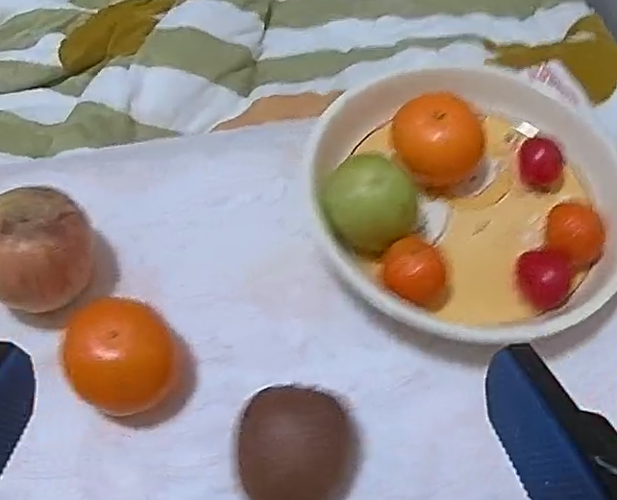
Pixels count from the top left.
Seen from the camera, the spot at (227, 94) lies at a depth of 67.3 centimetres.
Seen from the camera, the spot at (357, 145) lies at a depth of 37.2 centimetres.
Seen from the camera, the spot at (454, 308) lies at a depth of 31.0 centimetres.
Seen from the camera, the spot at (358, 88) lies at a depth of 36.4 centimetres.
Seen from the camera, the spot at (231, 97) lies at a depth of 67.2 centimetres.
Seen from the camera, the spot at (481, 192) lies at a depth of 35.3 centimetres.
